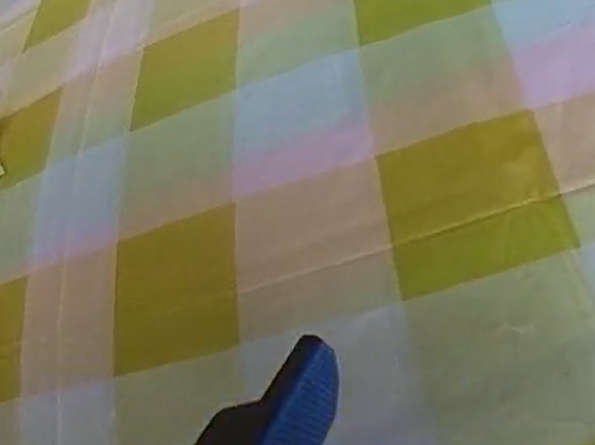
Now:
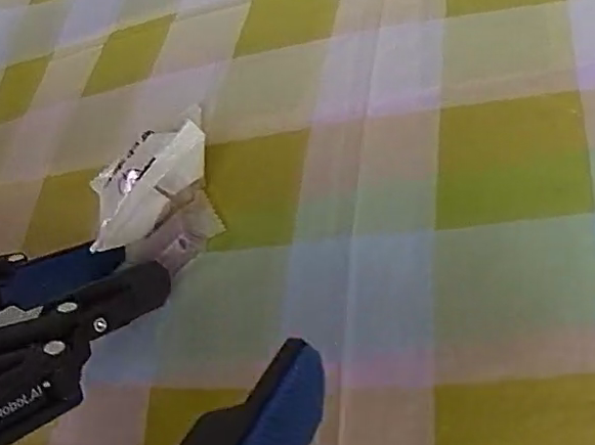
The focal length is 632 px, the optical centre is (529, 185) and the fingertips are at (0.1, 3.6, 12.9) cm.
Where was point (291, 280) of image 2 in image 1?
[41, 195]
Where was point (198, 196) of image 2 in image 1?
out of view
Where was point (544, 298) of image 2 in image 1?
[191, 161]
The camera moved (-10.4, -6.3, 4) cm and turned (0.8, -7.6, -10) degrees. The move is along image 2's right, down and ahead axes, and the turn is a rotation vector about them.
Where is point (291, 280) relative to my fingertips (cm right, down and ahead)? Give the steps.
Match in image 1: (41, 195)
Lens distortion: too large to triangulate
Depth ≈ 21.6 cm
Right of the camera ≈ -8.6 cm
Down from the camera ≈ 3.5 cm
From the fingertips = (right, down, depth) - fingertips = (-8.6, 3.5, 21.6) - (0.1, 3.6, 12.9) = (-8.7, -0.1, 8.7) cm
Would closing now pinch that exact spot? no
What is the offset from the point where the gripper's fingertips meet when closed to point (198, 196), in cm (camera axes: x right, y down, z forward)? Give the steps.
Match in image 1: out of view, so can't triangulate
Depth ≈ 23.4 cm
Right of the camera ≈ -13.5 cm
Down from the camera ≈ 0.4 cm
From the fingertips = (right, down, depth) - fingertips = (-13.5, 0.4, 23.4) - (0.1, 3.6, 12.9) = (-13.6, -3.2, 10.5) cm
Would closing now pinch that exact spot? no
